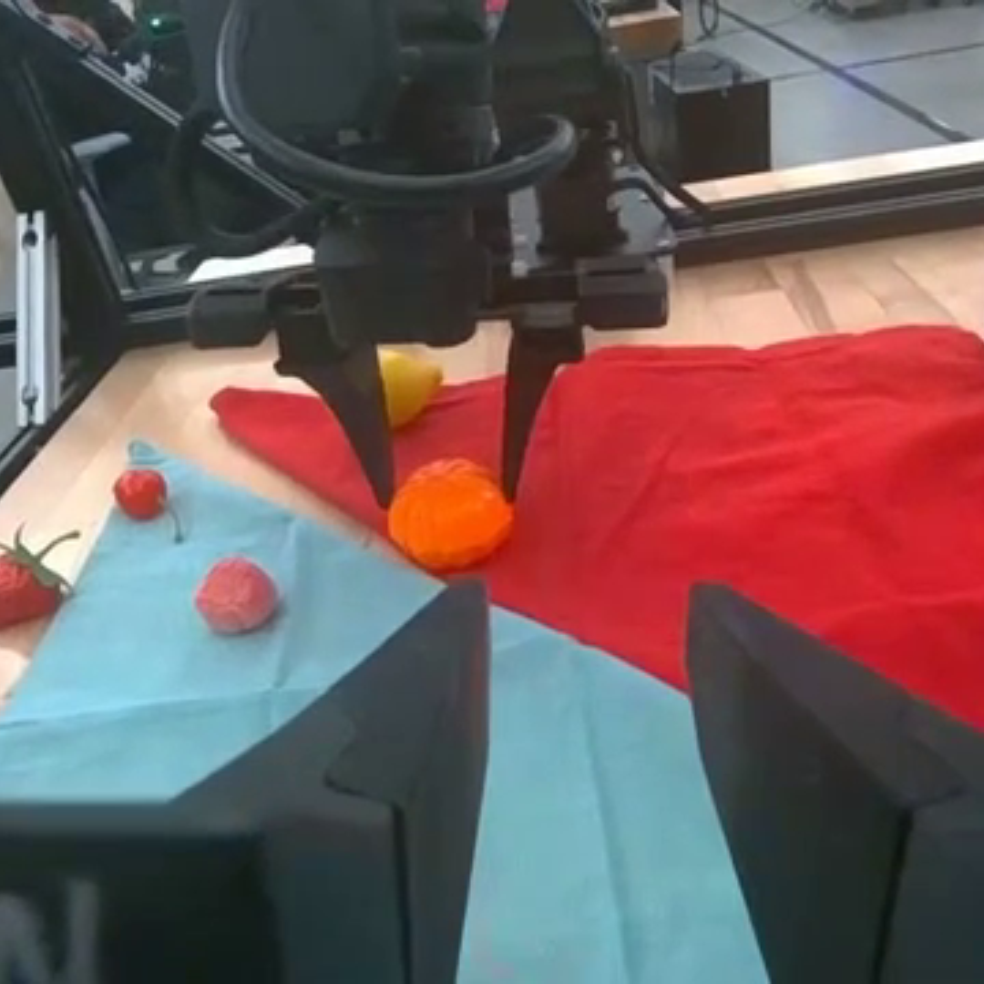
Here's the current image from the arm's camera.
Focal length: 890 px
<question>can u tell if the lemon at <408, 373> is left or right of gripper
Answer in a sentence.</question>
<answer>Relative to the gripper, the lemon at <408, 373> is on the left.</answer>
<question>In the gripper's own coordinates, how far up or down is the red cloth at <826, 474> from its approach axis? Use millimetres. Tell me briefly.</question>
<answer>The gripper should go 74 millimetres down.</answer>
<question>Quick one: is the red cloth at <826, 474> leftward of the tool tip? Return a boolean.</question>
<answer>False</answer>
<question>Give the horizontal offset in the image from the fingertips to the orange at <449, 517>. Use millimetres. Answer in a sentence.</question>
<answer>The lateral shift required before the jaws line up with the orange at <449, 517> is 36 millimetres to the left.</answer>
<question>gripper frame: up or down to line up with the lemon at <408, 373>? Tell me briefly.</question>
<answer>Move the gripper down.</answer>
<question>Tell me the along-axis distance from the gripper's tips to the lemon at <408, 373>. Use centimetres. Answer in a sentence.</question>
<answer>The approach depth from the fingertips to the lemon at <408, 373> is about 36.9 centimetres.</answer>
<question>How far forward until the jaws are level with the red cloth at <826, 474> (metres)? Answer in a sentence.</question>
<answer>Projected onto the approach axis, the distance from the fingertips to the red cloth at <826, 474> comes to 0.265 metres.</answer>
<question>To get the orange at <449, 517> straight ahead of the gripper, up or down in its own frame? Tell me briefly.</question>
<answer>Move the gripper down.</answer>
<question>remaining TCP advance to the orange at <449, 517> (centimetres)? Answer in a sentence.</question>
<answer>To be level with the orange at <449, 517>, the gripper must still advance 24.8 centimetres.</answer>
